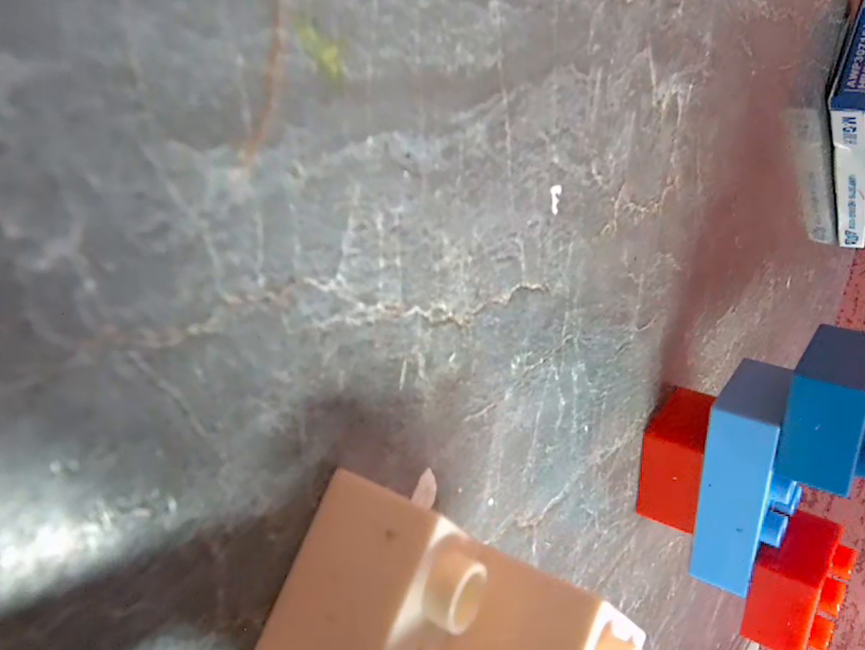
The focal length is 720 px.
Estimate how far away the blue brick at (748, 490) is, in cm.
21.7
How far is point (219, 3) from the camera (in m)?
0.07
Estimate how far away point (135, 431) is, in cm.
7.6
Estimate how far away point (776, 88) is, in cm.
25.7
